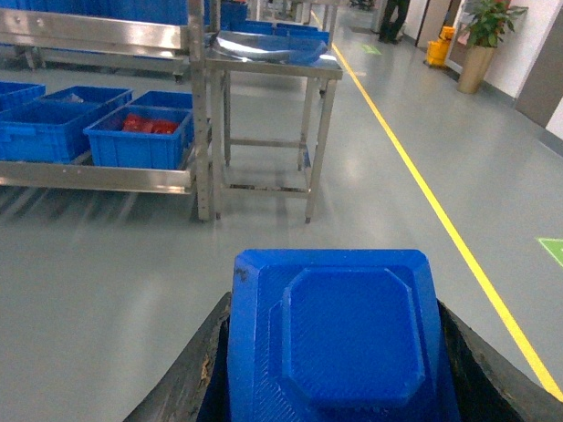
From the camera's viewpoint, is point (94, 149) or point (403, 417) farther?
point (94, 149)

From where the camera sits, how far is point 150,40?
4.067 feet

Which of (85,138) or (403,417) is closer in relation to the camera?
(403,417)

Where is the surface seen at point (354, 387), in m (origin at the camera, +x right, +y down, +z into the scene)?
(0.013, 0.033, 0.066)

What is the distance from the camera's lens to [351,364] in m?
0.068

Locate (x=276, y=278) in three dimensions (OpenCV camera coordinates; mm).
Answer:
(-1, 14, 77)

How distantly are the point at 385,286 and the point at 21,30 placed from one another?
1.531 meters

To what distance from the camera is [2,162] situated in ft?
4.834

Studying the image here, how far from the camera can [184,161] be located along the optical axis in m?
1.658

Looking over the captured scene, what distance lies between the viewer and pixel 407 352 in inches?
2.78

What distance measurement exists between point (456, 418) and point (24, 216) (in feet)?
6.984

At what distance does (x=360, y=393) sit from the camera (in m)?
0.066

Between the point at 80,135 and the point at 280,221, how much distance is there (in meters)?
0.997

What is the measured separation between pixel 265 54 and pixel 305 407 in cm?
169.6

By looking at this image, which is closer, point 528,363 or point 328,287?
point 328,287

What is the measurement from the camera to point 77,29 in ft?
3.977

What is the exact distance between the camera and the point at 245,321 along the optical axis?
0.240 feet
